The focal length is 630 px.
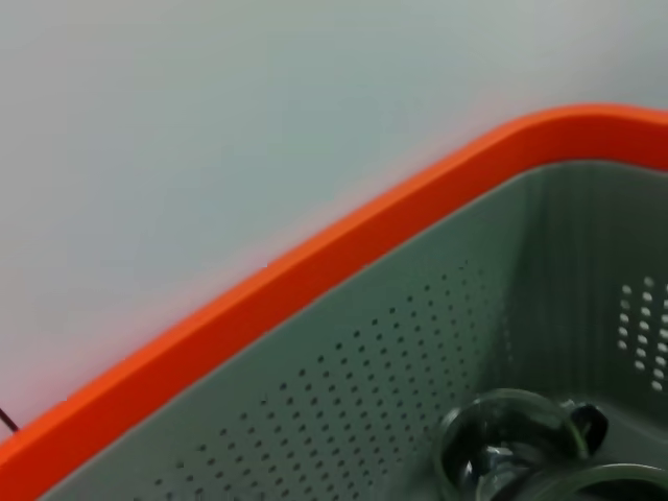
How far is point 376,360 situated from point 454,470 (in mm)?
93

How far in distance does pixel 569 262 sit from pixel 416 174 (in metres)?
0.10

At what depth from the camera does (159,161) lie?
211 mm

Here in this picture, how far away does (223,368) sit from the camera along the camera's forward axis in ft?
0.81

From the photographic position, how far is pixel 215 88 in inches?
8.29

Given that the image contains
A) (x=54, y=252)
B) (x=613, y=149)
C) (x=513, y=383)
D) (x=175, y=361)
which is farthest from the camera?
(x=513, y=383)

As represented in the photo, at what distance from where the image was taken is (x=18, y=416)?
0.23 meters

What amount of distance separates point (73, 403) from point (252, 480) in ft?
0.31

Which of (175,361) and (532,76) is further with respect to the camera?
(532,76)

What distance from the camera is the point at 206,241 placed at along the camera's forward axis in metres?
0.23

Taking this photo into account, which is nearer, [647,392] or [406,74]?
[406,74]

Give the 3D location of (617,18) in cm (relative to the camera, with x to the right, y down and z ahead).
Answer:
(13.9, -11.4, 30.7)

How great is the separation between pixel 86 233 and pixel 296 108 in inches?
3.34

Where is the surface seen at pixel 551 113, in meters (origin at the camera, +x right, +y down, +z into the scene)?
(0.099, -0.063, 0.282)

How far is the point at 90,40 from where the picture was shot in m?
0.18

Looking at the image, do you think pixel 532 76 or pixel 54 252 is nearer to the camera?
pixel 54 252

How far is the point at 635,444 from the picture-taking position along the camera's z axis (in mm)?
349

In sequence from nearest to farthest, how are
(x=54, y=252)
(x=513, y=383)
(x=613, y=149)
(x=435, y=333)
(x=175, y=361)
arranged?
(x=54, y=252)
(x=175, y=361)
(x=613, y=149)
(x=435, y=333)
(x=513, y=383)

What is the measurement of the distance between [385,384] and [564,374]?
0.391 feet

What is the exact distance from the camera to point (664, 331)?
0.31 meters

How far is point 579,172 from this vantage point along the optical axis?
290 mm

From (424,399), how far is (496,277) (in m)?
0.07

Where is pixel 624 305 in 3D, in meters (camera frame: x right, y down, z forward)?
(0.148, 0.025, 0.319)
